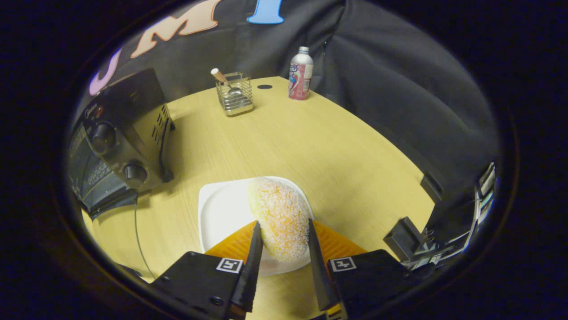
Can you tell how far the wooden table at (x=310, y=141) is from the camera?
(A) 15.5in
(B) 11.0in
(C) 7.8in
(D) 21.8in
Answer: B
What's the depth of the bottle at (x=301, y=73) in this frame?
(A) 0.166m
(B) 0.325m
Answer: B
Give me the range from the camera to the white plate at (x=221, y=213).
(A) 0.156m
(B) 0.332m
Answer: A
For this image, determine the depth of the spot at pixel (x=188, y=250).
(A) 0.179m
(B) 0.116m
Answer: B
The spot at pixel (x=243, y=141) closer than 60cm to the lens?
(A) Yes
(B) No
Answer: A
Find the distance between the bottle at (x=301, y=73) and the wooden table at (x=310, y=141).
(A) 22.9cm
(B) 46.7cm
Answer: A
